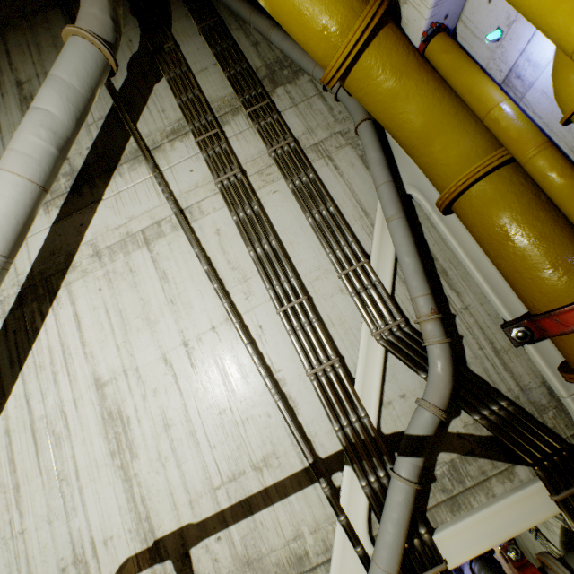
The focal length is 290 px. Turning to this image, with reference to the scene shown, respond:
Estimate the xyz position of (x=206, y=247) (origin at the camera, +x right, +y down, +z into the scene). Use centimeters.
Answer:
(-115, -56, 412)

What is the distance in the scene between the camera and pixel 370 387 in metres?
3.32

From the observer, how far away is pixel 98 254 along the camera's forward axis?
14.1ft

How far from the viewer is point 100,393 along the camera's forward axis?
377 cm

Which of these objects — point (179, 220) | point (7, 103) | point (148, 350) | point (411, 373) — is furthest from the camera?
point (7, 103)

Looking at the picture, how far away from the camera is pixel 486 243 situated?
3.12 meters

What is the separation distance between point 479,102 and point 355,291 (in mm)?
2242

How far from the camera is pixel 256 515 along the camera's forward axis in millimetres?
3215

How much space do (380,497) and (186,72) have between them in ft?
21.9

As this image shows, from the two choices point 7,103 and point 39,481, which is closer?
point 39,481

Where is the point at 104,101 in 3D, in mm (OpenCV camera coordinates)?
(-3237, -3285, 5090)

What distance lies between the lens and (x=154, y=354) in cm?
382

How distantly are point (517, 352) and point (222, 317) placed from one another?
11.8ft

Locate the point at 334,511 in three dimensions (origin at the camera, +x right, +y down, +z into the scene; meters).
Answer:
(0.50, 2.38, 3.04)

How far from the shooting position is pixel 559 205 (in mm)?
2527

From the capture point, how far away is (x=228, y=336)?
3764mm

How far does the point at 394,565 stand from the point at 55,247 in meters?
5.84

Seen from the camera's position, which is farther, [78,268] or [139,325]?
[78,268]

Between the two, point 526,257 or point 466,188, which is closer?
point 526,257

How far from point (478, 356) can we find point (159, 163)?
5.27 metres

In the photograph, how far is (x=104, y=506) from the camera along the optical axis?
3.42 meters

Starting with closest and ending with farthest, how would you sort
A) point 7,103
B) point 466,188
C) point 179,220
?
point 466,188 → point 179,220 → point 7,103

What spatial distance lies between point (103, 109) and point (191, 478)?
600 cm
